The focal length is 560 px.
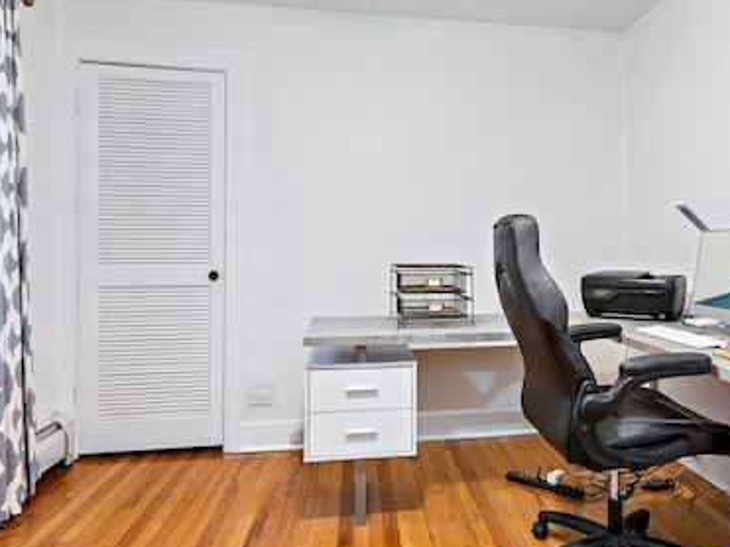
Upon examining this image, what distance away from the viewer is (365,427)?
2.27 m

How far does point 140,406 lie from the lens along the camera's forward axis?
128 inches

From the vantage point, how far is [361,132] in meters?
3.18

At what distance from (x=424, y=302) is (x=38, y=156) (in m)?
1.99

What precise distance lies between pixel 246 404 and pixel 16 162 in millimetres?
1552

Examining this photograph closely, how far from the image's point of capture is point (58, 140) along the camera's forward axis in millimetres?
3146

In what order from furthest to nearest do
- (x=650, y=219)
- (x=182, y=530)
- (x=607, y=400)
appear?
(x=650, y=219) → (x=182, y=530) → (x=607, y=400)

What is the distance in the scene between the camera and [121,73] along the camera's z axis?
124 inches

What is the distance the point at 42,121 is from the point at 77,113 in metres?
0.18

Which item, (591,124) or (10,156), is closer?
(10,156)

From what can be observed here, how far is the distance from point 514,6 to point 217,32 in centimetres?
161

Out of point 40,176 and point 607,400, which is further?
point 40,176

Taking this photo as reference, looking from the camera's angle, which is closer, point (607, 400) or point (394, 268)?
point (607, 400)

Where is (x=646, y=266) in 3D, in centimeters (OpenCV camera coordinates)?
(160, -4, 297)

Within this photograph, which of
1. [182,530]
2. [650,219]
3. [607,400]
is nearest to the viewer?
[607,400]

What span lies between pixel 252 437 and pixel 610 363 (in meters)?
2.08

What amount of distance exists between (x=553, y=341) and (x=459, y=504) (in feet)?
3.78

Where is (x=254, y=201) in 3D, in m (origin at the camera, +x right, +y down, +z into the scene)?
(-0.57, -0.40, 3.19)

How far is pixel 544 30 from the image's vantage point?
123 inches

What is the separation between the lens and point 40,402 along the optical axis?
304 cm

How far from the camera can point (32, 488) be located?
2756 millimetres

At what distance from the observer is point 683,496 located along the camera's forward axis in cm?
230

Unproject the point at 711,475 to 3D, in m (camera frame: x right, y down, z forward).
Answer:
(1.60, 0.93, 2.42)
